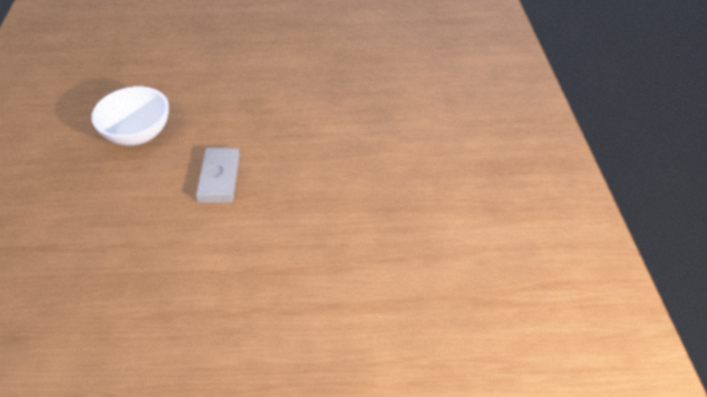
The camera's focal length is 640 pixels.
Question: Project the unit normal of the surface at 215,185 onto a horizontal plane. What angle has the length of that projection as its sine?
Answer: 1 deg.

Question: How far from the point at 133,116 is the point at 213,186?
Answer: 19.2 cm.

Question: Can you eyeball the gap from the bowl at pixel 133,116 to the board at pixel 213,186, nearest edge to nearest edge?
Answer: 6.7 cm.

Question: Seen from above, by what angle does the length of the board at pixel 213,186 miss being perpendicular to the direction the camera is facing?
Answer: 89 deg.

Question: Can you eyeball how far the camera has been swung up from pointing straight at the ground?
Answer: 41 deg.

